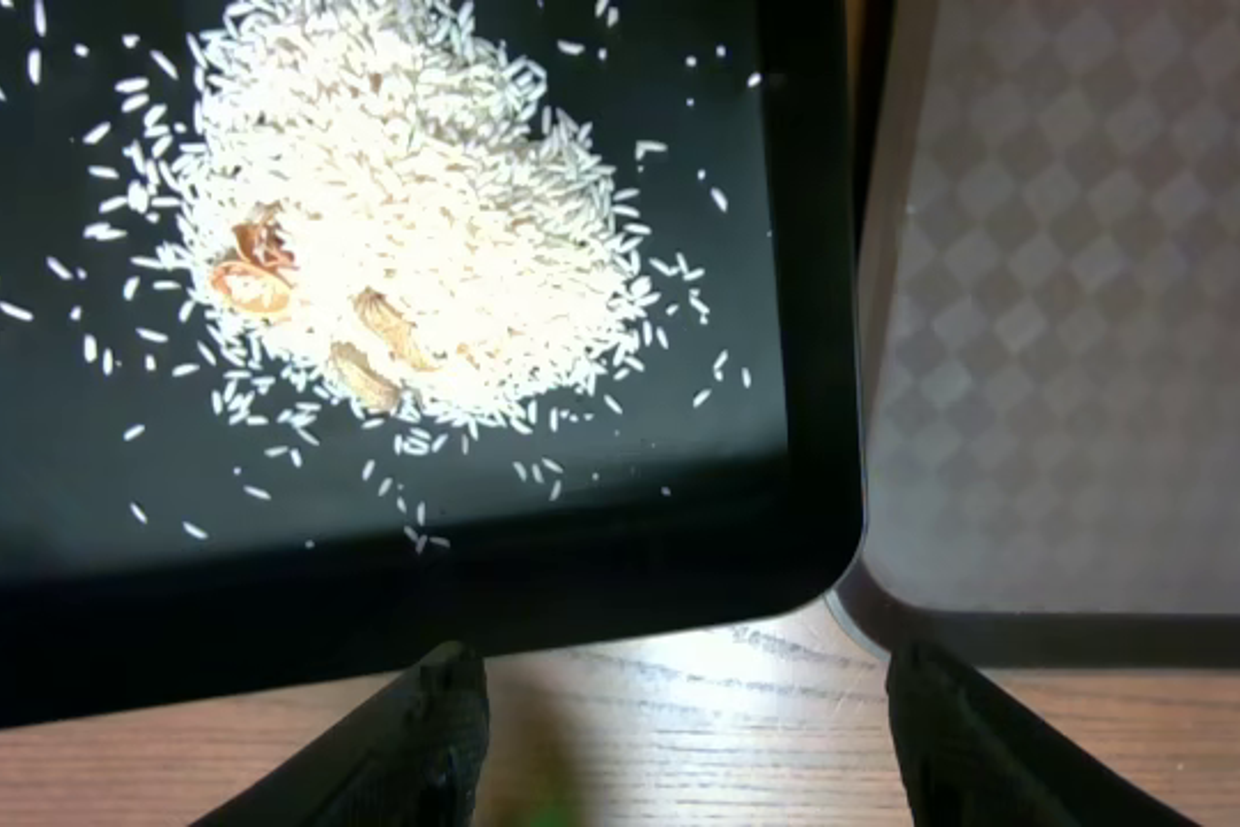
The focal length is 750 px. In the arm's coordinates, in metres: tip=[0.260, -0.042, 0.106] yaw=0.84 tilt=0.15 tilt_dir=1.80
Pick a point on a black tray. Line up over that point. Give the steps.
Black tray: at (109, 616)
Spot straight below the gripper: (644, 402)
Offset right in the image ≈ -0.152 m
Offset up in the image ≈ -0.063 m
Image right, in the arm's axes = (cos(yaw), sin(yaw)) = (cos(0.84), sin(0.84)) = (0.667, 0.745)
Image up, in the arm's axes = (-sin(yaw), cos(yaw)) = (-0.745, 0.667)
Move = offset right · image right + offset up · image up = -0.152 · (0.667, 0.745) + (-0.063) · (-0.745, 0.667) = (-0.054, -0.155) m
Target = tip + move = (0.260, -0.042) + (-0.054, -0.155) = (0.206, -0.197) m
Length of the move = √((-0.054)² + (-0.155)²) = 0.164 m
Lined up before the move (within 0.02 m)? 0.164 ≥ 0.02, so no
